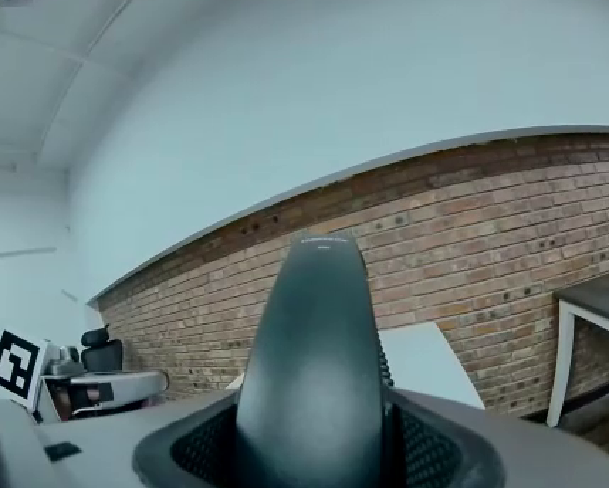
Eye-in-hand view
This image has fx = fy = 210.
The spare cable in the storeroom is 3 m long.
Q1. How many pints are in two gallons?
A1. There are 16 pints in two gallons.

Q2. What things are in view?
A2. Brick wall, dark gripper part, black-and-white marker, tables, black chair

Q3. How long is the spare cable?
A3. 3 m

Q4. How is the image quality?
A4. The image is a little soft, with wide-angle distortion and a cool tint.

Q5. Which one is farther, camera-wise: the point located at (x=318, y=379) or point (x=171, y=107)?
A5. Point (x=171, y=107)

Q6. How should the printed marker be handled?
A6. By its edges, without bending or covering the pattern

